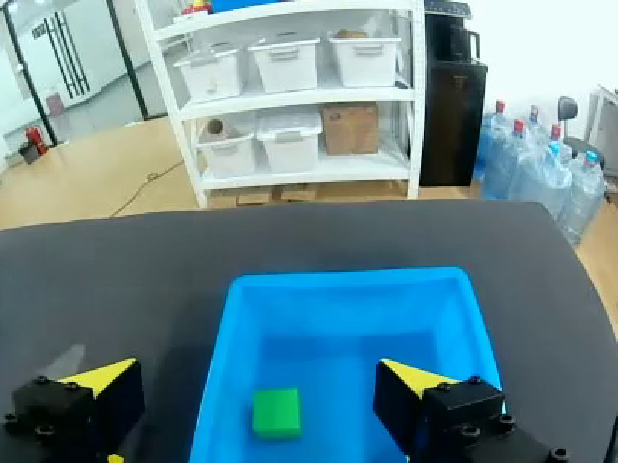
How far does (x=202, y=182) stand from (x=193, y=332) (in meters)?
1.421

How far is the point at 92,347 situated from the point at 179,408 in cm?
12.8

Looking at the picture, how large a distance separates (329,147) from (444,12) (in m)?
0.940

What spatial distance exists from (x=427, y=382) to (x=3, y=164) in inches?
199.48

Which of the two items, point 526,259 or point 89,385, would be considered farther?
point 526,259

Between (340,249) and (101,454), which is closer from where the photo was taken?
(101,454)

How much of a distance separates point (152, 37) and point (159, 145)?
1407mm

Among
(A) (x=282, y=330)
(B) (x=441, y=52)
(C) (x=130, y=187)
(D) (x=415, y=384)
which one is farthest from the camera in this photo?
(C) (x=130, y=187)

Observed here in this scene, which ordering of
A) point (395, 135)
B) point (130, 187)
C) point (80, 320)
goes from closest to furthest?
1. point (80, 320)
2. point (395, 135)
3. point (130, 187)

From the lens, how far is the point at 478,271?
0.302m

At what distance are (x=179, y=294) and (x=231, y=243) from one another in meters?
0.084

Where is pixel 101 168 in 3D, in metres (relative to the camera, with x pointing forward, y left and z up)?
(2.251, 1.693, 0.554)

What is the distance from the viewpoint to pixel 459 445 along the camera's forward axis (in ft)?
0.212

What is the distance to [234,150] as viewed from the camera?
4.853ft

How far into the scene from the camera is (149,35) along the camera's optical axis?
3.602 feet

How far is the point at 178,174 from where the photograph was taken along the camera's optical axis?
1967 mm

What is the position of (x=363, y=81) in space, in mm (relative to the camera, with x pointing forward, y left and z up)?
(1260, -242, 636)

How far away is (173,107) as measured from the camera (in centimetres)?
132.2

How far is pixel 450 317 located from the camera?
21.7cm

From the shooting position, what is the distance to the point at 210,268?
335 millimetres

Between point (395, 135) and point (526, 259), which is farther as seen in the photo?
point (395, 135)

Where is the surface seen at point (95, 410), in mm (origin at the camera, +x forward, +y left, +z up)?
(69, 62, -53)

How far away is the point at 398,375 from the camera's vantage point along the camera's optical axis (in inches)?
4.17
